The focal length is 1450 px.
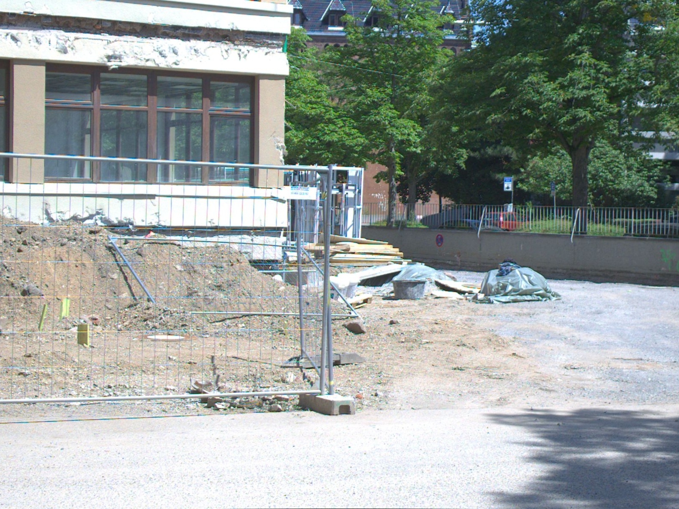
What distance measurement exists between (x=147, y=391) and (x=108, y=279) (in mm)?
7660

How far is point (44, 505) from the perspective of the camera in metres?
8.05

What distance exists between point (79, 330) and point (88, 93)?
823 inches

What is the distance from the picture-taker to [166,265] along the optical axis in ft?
68.4

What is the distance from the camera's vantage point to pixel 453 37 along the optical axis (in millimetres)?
52342

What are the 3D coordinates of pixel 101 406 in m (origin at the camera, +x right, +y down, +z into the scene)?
(-1.94, 1.23, 11.85)

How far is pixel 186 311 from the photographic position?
18.8 metres

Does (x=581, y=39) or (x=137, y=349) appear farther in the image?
(x=581, y=39)

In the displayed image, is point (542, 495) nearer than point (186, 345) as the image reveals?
Yes

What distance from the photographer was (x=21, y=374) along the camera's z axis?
13.2 meters

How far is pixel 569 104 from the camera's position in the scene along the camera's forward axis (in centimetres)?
4157

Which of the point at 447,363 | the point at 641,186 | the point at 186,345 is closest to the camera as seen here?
the point at 447,363

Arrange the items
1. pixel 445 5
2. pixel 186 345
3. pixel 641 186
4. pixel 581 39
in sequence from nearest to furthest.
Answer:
pixel 186 345, pixel 581 39, pixel 445 5, pixel 641 186

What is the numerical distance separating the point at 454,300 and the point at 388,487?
18456 millimetres

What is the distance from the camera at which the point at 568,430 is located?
1118cm

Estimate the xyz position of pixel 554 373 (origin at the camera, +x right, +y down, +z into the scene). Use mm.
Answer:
(2325, 1285, 15774)

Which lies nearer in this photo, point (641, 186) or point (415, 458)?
point (415, 458)

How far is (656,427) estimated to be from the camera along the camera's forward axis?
11.5 metres

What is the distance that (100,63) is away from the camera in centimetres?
3138

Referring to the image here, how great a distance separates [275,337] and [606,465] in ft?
29.9

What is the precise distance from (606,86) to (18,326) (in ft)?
98.5

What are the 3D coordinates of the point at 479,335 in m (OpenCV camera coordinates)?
(1.95, 1.13, 20.33)

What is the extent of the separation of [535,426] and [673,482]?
241 centimetres
